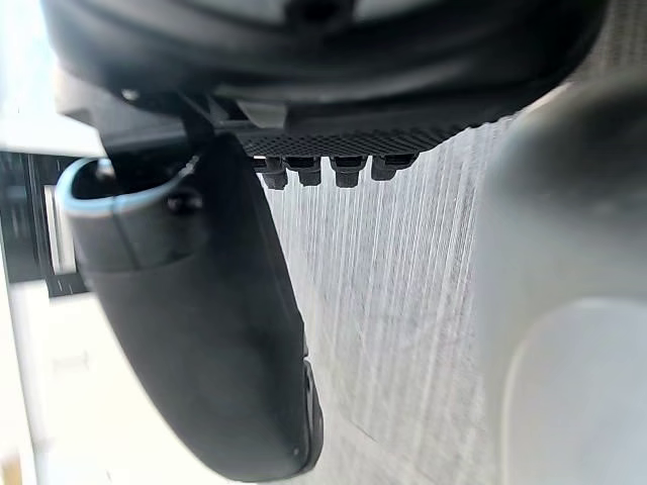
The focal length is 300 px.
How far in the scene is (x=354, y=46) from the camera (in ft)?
0.156

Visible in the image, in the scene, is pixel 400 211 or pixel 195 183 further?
pixel 400 211

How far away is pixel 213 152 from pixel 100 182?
2.0cm

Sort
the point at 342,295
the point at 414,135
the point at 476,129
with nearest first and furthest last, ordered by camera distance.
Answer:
the point at 414,135 < the point at 476,129 < the point at 342,295

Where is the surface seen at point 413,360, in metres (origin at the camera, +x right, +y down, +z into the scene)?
(0.218, 0.284, 0.770)

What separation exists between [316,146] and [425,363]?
30.45 inches

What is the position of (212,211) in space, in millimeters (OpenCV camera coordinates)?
(-18, -6, 49)

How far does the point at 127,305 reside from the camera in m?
0.049

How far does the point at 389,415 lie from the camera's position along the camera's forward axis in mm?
842

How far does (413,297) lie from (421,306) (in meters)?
0.027

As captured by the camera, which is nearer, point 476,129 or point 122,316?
point 122,316

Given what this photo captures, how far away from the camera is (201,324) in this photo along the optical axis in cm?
5.2

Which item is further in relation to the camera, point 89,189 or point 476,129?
point 476,129

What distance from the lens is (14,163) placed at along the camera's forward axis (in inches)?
46.29

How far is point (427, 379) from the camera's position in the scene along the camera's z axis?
0.749 meters

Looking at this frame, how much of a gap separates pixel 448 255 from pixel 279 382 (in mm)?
677

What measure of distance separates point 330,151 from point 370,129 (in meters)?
0.019

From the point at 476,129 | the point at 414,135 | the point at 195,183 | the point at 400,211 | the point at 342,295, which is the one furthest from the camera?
the point at 342,295

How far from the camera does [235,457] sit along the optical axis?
0.205ft

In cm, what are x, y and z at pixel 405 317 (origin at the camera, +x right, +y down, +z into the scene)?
(19.8, 17.8, 77.2)

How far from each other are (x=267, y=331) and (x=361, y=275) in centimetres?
81.5

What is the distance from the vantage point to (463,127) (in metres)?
0.067

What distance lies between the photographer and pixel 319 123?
6.5 centimetres
